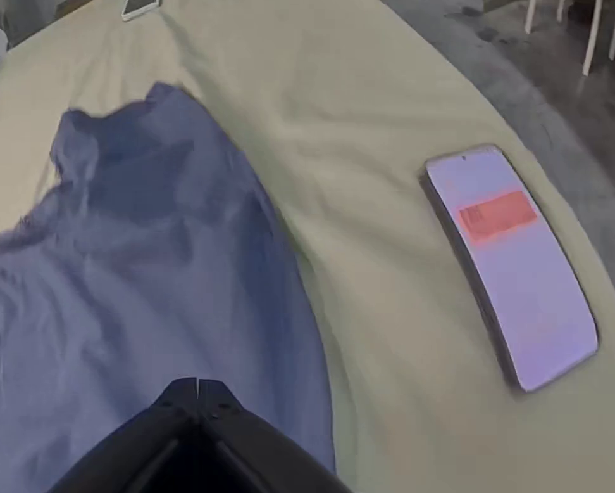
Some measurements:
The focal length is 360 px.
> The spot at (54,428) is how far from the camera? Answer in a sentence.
Seen from the camera, the spot at (54,428) lies at a depth of 7.3 inches.
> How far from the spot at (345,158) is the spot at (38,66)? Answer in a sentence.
Going straight from the spot at (38,66) to the spot at (345,158) covers 24.9 inches.
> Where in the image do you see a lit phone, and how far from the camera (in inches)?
(509,264), 8.6 inches
